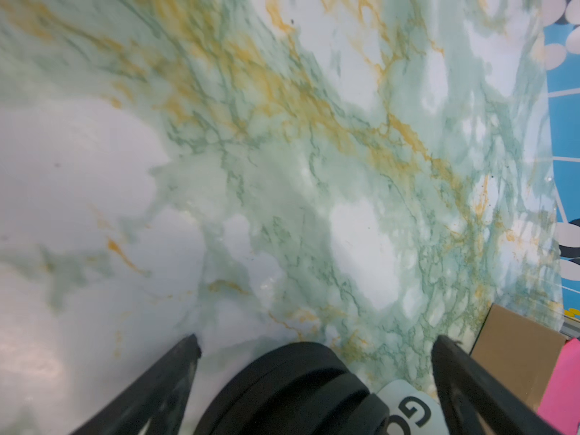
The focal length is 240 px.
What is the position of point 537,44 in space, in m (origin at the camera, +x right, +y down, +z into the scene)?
(0.208, -0.138, 0.181)

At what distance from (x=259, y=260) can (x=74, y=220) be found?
0.202 ft

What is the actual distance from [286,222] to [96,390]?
8.7 centimetres

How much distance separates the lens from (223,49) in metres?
0.09

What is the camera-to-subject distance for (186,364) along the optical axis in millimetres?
91

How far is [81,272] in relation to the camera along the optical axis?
0.273 feet

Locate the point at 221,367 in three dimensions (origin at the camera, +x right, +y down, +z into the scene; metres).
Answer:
(-0.029, 0.062, 0.112)

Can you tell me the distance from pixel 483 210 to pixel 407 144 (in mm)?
118

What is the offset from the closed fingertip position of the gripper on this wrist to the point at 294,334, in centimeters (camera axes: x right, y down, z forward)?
(-0.5, 0.8, 3.2)

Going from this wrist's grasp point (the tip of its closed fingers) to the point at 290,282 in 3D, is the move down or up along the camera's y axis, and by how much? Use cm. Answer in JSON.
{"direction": "up", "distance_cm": 1.8}

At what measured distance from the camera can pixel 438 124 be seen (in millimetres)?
144

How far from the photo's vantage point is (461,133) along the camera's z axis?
15.7 centimetres

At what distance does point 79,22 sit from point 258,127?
5.4 centimetres

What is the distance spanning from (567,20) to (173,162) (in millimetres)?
342

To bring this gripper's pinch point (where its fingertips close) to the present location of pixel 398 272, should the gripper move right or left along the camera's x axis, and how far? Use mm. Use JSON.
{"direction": "right", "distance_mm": 64}

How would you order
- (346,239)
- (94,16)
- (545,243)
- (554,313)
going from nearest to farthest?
(94,16) → (346,239) → (545,243) → (554,313)

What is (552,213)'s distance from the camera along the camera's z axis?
280mm

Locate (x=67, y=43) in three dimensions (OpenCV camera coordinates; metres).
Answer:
(-0.059, -0.044, 0.071)

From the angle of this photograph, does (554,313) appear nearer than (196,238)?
No

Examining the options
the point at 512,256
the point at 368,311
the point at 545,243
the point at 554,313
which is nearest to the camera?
the point at 368,311

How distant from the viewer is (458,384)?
0.246 feet

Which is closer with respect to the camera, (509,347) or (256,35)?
(256,35)

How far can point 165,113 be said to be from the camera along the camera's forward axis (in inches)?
3.28

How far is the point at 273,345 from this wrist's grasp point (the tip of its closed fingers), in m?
0.03

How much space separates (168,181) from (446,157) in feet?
0.54

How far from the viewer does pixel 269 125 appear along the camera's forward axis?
99 mm

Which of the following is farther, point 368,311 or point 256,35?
point 368,311
